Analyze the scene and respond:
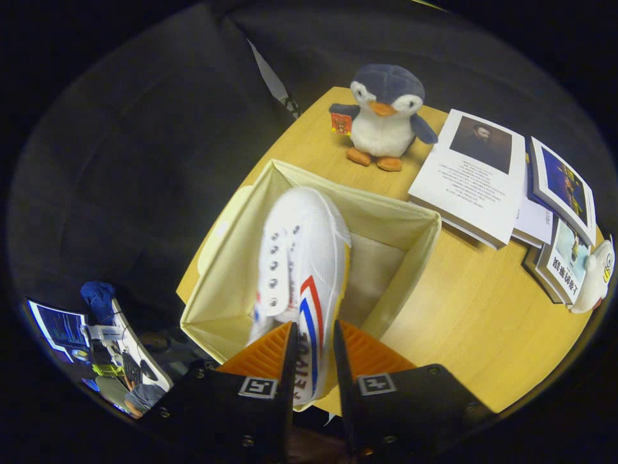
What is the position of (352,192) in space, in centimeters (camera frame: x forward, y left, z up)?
(20.0, -4.2, 4.4)

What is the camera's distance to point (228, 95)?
60.2cm

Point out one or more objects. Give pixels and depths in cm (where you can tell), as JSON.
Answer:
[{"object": "white canvas shoe", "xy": [300, 257]}, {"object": "plush penguin", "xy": [383, 115], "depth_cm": 24.2}, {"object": "open book", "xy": [472, 177], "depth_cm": 24.2}, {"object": "wooden desk", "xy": [476, 316], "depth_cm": 24.5}, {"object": "cream fabric storage box", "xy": [404, 223], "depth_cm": 20.3}, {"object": "small white plush toy", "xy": [597, 278]}]

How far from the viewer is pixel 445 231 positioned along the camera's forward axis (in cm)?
30.8

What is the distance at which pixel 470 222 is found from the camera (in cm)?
22.5

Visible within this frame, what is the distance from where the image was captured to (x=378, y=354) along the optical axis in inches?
3.41

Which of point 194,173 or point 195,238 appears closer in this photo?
point 194,173

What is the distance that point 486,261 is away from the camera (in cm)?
26.5

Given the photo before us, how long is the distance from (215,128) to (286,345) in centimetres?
86.0

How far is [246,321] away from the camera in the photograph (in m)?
0.32

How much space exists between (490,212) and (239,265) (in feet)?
1.20

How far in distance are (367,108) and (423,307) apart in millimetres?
363

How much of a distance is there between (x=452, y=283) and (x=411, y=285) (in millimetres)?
196

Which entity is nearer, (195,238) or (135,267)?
(135,267)

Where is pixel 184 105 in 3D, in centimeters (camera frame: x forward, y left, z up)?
(50.5, 43.3, 50.8)

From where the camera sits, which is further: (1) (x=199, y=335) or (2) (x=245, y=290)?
(2) (x=245, y=290)

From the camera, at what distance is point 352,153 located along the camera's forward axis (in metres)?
0.39

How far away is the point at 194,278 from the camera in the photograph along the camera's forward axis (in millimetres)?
446
